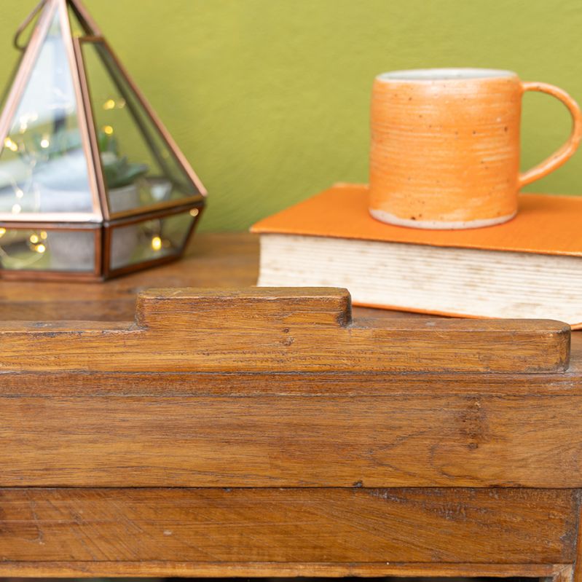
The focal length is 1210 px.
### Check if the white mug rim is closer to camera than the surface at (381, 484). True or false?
False

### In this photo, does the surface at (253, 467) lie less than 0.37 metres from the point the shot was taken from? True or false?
False

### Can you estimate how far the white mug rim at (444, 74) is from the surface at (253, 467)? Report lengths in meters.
Approximately 0.26 metres

